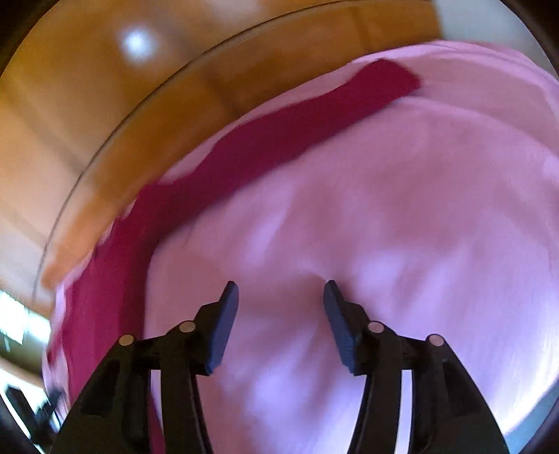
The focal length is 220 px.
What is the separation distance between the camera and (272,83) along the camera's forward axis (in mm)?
353

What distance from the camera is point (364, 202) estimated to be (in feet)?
0.48

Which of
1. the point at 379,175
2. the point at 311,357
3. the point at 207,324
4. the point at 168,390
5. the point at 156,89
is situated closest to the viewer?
the point at 168,390

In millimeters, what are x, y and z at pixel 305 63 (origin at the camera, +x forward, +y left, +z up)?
(332, -58, 338)

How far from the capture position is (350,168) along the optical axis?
16.9 cm

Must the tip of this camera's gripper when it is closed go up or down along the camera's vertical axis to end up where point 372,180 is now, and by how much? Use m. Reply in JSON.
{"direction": "up", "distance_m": 0.076}

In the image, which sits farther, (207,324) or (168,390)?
(207,324)

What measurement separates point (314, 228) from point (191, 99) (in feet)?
1.19

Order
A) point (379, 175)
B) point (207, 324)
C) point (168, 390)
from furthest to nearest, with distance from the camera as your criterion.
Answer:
point (379, 175) > point (207, 324) > point (168, 390)

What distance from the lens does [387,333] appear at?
7.1 centimetres

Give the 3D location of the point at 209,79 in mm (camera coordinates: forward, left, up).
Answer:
(315, 127, 286)

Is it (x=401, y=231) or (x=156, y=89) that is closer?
(x=401, y=231)

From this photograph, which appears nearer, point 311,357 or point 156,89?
point 311,357

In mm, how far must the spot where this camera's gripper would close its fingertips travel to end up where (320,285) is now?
27

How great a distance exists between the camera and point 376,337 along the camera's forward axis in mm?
70

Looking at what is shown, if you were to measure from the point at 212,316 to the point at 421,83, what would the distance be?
339 millimetres

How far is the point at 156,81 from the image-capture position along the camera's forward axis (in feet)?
0.92

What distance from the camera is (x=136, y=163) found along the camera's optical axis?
15.18 inches

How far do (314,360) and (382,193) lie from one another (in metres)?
0.12

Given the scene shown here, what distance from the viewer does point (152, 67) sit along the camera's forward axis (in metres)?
0.26

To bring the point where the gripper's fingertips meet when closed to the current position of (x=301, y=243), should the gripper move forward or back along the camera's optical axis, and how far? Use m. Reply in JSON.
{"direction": "forward", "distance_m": 0.024}

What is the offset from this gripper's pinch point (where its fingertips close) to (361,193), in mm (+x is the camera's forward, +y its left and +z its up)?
(22, -62, 65)

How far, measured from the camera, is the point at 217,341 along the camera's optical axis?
0.08 metres

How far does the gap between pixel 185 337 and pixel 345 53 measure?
1.717 feet

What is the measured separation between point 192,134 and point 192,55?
171 mm

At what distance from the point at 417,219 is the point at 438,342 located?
0.09 meters

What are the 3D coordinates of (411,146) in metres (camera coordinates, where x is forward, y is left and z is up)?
(0.152, -0.118, 0.075)
